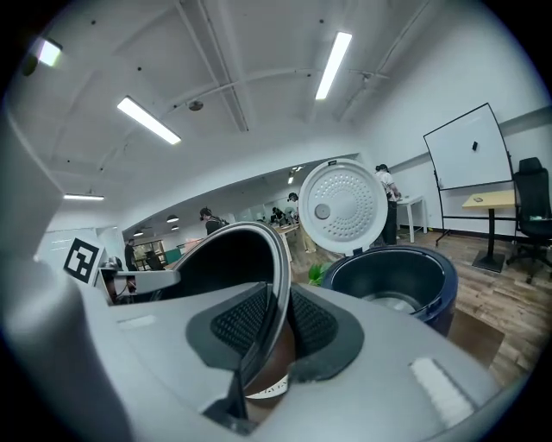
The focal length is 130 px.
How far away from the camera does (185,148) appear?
2.735 metres

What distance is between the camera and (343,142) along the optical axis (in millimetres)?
2791

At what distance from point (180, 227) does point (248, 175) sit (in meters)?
4.340

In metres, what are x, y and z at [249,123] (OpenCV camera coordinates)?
(-0.668, -2.207, 2.572)

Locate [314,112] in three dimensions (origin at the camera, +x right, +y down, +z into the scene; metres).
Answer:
(0.806, -2.407, 2.422)

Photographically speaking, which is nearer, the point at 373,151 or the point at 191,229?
the point at 373,151

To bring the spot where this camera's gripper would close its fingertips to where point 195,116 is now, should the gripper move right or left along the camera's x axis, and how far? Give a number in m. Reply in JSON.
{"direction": "left", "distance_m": 1.702}

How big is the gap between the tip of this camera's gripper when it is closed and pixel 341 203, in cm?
32.5

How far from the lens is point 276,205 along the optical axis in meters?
5.221

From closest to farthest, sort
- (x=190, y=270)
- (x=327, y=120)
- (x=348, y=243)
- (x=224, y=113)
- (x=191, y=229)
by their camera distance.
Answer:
(x=190, y=270), (x=348, y=243), (x=224, y=113), (x=327, y=120), (x=191, y=229)

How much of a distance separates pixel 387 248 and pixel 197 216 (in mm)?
5948

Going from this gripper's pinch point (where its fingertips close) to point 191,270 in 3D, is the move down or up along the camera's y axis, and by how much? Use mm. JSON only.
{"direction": "down", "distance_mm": 22}

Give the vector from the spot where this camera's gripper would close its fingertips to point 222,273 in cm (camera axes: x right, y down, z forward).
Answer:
(-7.2, 2.2, 5.9)

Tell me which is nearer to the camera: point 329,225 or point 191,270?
point 191,270

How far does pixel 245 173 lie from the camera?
2.851 m

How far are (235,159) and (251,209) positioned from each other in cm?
260.1

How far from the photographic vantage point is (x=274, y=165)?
111.89 inches

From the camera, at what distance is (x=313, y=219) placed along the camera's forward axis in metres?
0.360

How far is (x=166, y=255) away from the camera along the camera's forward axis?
2891mm

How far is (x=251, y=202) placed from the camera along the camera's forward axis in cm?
523.7

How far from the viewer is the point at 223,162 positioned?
9.304 feet

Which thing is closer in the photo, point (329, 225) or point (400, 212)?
point (329, 225)

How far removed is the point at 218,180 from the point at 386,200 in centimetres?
318.9

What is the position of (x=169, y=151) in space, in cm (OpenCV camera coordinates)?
(-290.9, -179.7, 264.3)

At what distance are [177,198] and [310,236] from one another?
147.87 inches

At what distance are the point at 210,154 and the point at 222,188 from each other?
92.9cm

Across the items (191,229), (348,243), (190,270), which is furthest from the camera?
(191,229)
